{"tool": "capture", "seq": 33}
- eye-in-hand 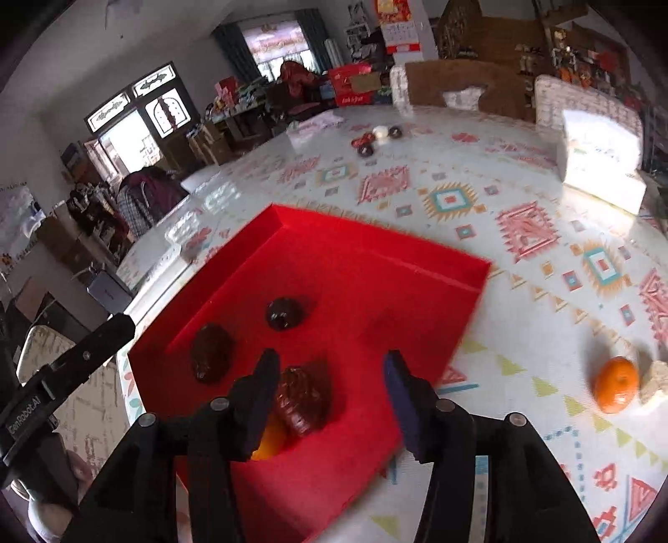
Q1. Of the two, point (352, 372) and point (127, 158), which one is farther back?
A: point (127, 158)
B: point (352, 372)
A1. A

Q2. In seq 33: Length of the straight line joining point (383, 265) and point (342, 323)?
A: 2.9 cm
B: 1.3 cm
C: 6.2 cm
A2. C

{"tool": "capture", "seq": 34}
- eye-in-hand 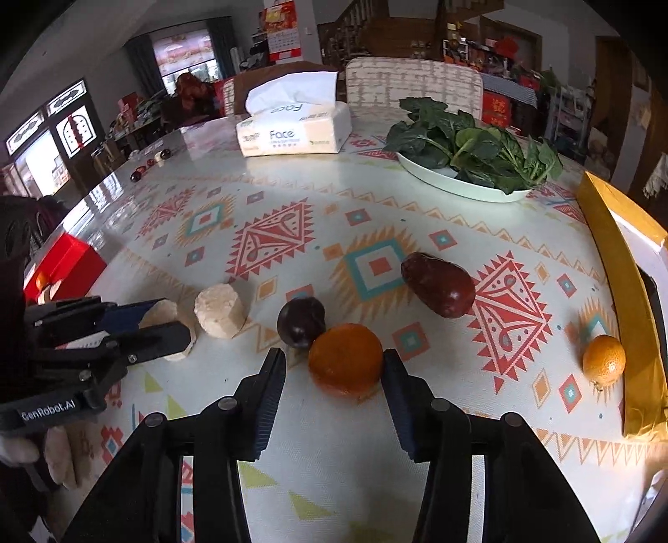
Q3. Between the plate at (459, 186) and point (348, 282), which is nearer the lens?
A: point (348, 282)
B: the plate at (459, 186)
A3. A

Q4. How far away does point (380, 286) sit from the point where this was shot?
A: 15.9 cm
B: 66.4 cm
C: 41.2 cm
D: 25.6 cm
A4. A

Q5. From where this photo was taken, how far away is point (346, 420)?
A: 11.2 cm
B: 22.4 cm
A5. A

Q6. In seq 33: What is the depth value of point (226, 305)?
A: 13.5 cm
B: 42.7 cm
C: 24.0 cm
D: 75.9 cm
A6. C

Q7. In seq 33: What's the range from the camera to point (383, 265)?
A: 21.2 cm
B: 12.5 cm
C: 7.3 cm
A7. A

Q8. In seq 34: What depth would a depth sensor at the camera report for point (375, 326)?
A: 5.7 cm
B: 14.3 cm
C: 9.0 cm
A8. B

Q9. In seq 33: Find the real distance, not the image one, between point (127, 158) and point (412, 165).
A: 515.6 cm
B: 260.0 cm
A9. A

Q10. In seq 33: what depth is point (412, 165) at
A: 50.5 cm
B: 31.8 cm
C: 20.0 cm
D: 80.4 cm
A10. B

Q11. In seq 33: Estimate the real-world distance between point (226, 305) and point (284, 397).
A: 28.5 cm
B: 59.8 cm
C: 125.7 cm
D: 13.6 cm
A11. D

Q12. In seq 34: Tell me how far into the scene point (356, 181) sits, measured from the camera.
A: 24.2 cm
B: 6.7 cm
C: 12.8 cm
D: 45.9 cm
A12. A

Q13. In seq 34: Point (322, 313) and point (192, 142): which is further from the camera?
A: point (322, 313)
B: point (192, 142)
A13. B

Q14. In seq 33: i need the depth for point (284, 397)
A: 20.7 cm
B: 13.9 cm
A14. B

